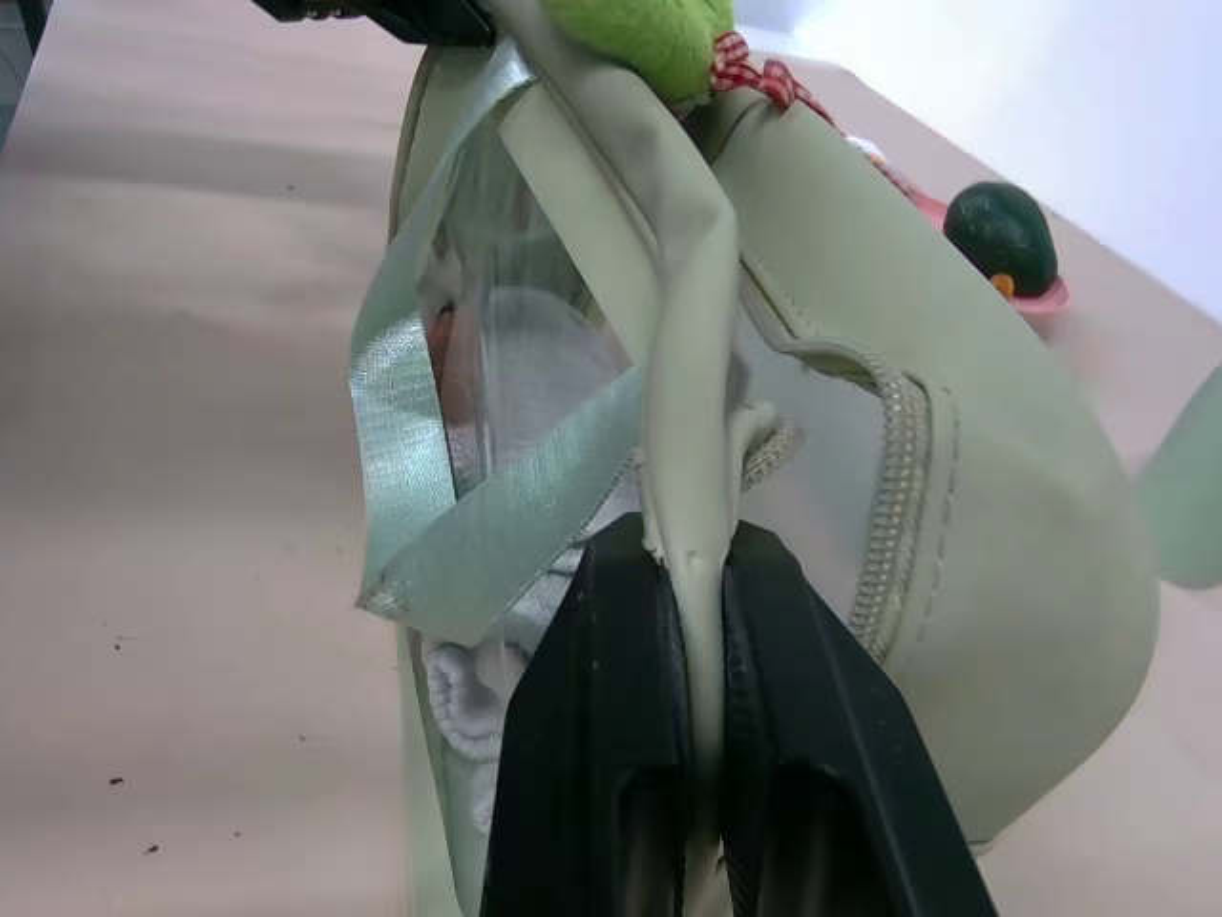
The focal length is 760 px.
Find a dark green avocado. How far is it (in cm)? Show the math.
Location: (995, 224)
Edges: (962, 192), (1055, 280)
Apparent size = √((1055 - 962)² + (280 - 192)²) = 128 px
Real size ≈ 8.5 cm
Distance from the camera = focal length · real size / apparent size = 760 · 8.5 / 128 = 50.5 cm
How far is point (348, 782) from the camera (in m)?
0.188
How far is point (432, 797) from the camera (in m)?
0.186
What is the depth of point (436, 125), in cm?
20.2
